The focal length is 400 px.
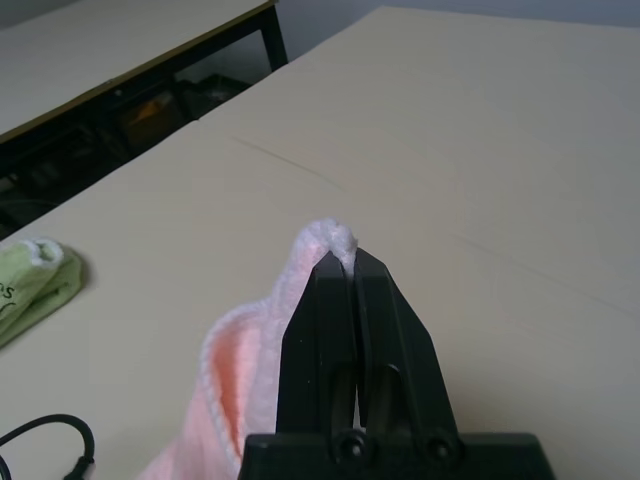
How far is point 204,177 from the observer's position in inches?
21.95

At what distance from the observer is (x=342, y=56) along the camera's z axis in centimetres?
76.7

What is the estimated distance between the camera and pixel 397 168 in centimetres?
49.3

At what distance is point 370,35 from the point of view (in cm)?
81.2

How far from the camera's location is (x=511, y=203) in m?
0.418

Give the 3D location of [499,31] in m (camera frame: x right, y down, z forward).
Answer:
(0.341, -0.384, 0.718)

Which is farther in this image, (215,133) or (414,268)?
(215,133)

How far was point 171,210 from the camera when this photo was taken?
51.6 cm

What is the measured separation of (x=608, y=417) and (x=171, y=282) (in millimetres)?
402

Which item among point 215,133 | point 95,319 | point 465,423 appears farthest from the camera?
point 215,133

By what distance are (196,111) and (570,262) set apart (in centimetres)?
167.3

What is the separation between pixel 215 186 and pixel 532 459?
51.7 cm

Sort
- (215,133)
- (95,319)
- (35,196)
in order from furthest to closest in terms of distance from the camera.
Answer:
(35,196) → (215,133) → (95,319)

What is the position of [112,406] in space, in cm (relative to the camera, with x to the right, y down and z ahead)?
(-17.7, 14.7, 34.2)

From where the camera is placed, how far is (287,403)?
0.076 metres

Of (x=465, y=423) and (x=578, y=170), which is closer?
(x=465, y=423)

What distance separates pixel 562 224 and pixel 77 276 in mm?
523

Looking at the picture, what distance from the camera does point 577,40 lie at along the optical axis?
64.1 centimetres

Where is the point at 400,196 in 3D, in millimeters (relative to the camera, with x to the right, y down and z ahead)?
(99, -50, 456)

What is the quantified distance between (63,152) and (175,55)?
945 mm

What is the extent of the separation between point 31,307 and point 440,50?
73.2 cm

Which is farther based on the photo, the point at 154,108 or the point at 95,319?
the point at 154,108

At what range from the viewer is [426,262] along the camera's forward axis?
1.266ft
